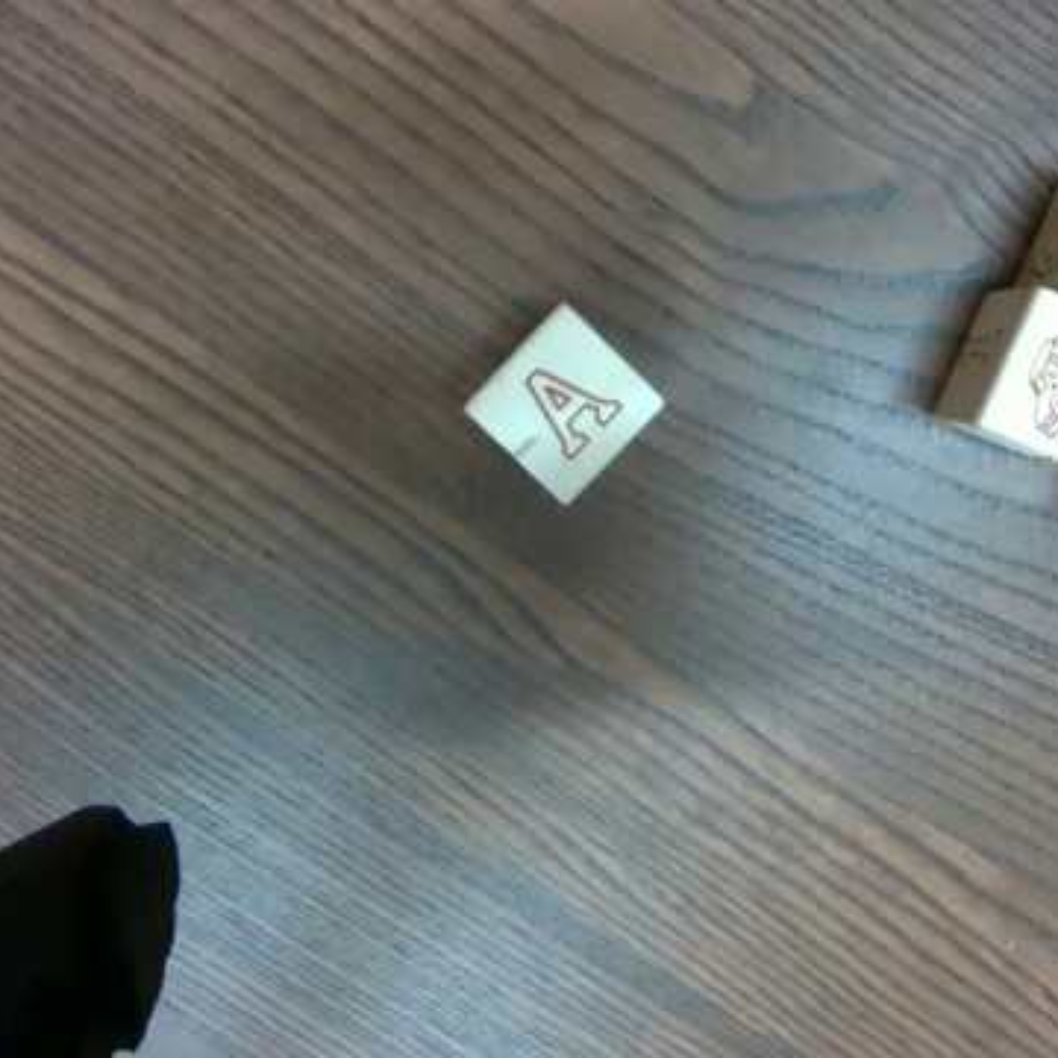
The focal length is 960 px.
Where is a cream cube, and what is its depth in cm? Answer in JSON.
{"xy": [562, 407], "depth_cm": 19.3}
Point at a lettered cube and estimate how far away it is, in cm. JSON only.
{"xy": [1047, 383], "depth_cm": 19.3}
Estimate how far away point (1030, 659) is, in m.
0.23
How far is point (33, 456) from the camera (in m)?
0.23
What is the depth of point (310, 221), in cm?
21.5
